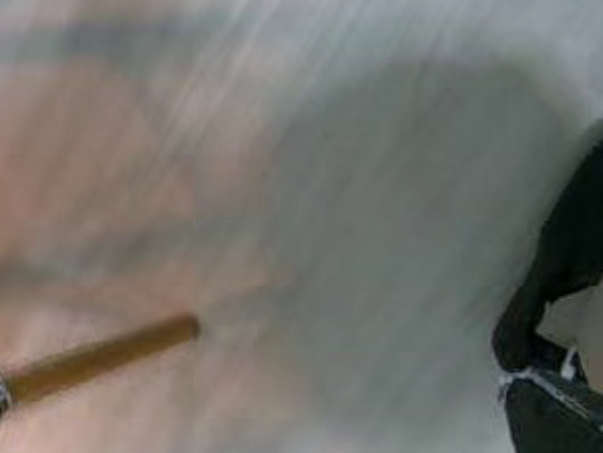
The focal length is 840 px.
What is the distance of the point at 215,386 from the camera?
0.704 meters

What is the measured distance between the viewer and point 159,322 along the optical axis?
0.695 metres

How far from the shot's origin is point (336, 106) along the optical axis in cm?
65.9

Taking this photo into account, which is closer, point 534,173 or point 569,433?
point 569,433

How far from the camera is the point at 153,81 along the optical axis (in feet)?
2.240

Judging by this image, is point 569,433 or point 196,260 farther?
point 196,260

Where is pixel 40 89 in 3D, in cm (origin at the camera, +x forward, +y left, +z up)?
(70.1, 22.0, 11.6)

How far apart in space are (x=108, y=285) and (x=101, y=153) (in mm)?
112

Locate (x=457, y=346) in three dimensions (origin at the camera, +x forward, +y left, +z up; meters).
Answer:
(0.663, -0.120, -0.094)

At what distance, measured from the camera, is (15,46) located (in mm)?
701

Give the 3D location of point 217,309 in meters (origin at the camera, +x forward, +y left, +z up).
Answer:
(0.696, 0.071, -0.069)

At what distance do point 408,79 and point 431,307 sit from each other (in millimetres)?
173

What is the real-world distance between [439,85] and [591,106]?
0.347 feet

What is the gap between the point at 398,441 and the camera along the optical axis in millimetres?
681

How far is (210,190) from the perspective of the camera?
0.684 meters

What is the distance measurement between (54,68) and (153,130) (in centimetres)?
10.1

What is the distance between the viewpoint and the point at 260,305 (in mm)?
687

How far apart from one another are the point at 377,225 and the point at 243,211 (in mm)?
107

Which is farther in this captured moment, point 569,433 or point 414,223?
point 414,223

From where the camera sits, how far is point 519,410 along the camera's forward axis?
0.111m

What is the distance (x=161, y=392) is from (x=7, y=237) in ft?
0.638
